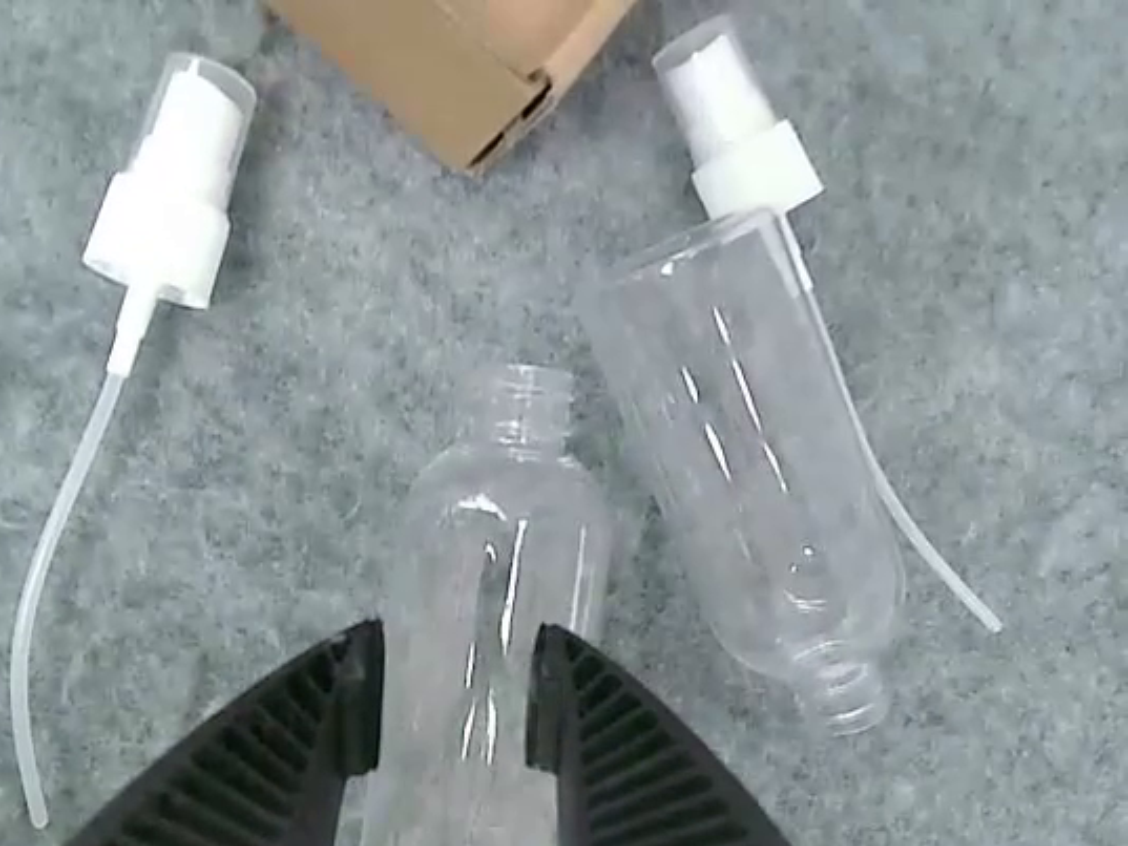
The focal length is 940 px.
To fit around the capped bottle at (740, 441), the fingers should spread 5.2 cm.
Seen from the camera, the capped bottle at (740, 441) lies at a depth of 21.7 cm.
